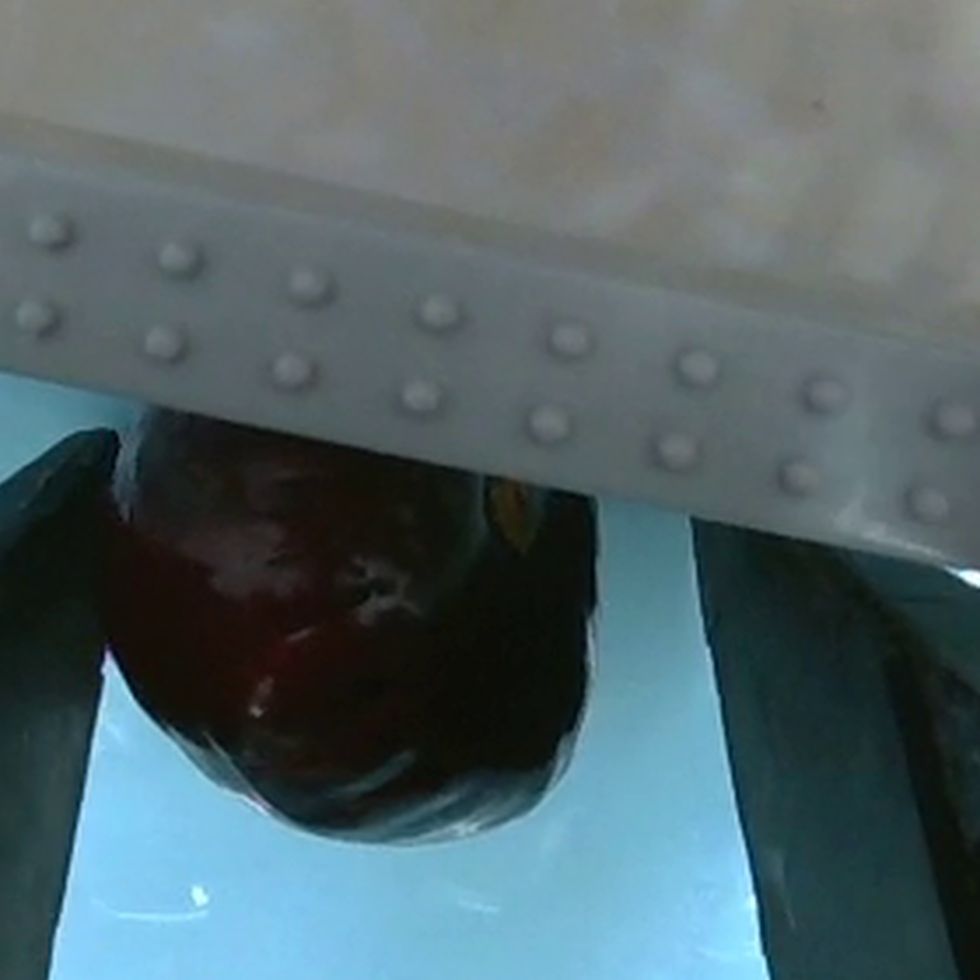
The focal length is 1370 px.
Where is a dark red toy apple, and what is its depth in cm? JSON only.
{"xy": [351, 628], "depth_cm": 11.2}
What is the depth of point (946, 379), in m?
0.066
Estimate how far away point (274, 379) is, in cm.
6.8
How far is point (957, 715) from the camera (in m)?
0.079
